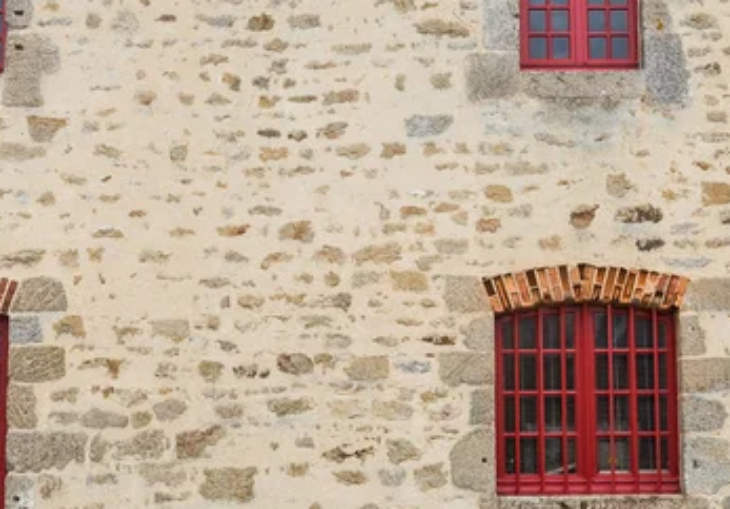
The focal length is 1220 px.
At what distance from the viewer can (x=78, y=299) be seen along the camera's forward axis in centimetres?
693

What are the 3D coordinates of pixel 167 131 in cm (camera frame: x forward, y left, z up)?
(708, 116, 72)

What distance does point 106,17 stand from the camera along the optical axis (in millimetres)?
7129

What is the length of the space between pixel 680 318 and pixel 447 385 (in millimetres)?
1405

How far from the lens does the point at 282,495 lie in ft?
22.5

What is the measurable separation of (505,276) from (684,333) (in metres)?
1.07

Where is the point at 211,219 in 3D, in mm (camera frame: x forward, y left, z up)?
(7029, 893, 202)

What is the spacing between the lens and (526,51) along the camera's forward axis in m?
7.38

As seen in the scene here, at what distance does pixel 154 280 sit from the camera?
274 inches

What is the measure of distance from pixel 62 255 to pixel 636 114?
136 inches

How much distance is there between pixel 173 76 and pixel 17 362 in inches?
74.7

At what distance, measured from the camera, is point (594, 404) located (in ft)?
23.4

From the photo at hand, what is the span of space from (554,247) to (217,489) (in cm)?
238

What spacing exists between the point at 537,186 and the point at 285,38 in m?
1.71

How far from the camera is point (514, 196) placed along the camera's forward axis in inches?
281

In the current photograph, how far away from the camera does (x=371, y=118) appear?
716cm

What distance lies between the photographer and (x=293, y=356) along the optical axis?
697cm

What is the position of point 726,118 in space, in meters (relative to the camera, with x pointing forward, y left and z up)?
(7.29, -2.11, 0.79)
